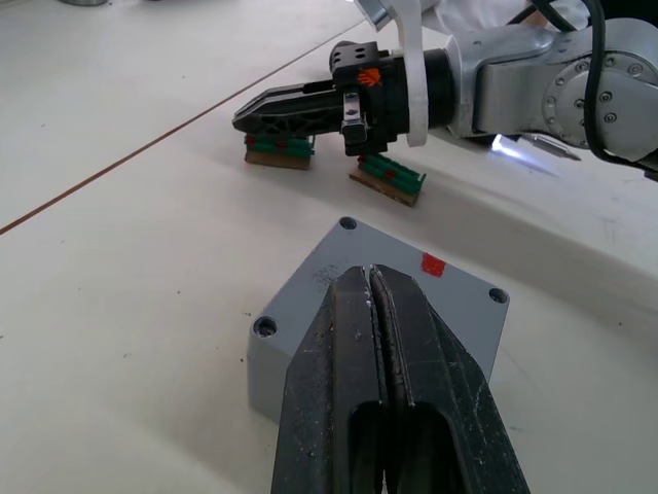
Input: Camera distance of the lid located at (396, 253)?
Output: About 16.8 centimetres
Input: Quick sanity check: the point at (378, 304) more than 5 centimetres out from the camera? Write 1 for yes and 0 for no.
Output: 1
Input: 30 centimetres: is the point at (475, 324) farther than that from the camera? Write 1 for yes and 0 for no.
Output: 0
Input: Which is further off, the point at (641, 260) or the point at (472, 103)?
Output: The point at (641, 260)
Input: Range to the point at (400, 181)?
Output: About 27.8 centimetres
